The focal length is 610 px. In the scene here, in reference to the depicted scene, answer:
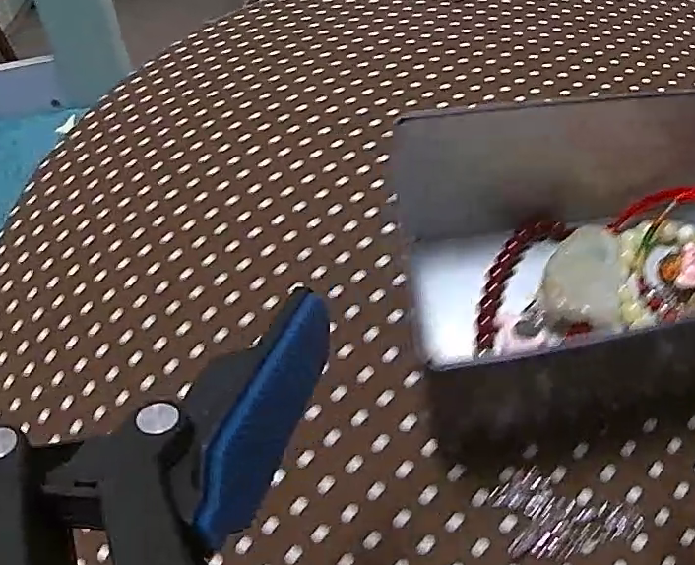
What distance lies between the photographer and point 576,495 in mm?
178

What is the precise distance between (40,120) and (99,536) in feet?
2.41

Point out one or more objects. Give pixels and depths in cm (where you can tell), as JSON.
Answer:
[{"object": "open metal tin", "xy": [599, 151], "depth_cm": 20.8}, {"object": "round table", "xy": [321, 116], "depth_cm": 30.6}, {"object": "silver chain", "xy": [569, 519]}]

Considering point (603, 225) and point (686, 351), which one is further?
point (603, 225)

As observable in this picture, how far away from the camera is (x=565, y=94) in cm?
29.6

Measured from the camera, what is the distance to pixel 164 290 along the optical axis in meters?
0.25

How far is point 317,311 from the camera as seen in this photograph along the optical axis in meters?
0.12

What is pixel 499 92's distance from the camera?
30.3cm

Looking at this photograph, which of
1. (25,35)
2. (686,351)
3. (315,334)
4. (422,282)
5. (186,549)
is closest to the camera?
(186,549)

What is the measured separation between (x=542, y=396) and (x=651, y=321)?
0.08 meters

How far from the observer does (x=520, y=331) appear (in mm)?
210

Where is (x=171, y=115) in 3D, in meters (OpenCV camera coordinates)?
(-0.101, -0.086, 0.319)

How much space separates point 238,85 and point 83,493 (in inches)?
11.46

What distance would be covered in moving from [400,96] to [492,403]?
7.86 inches

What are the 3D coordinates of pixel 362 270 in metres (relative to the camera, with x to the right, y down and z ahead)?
(0.006, -0.005, 0.244)

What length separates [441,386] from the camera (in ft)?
0.49

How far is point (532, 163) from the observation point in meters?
0.21

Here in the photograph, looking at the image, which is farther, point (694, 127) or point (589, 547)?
point (694, 127)
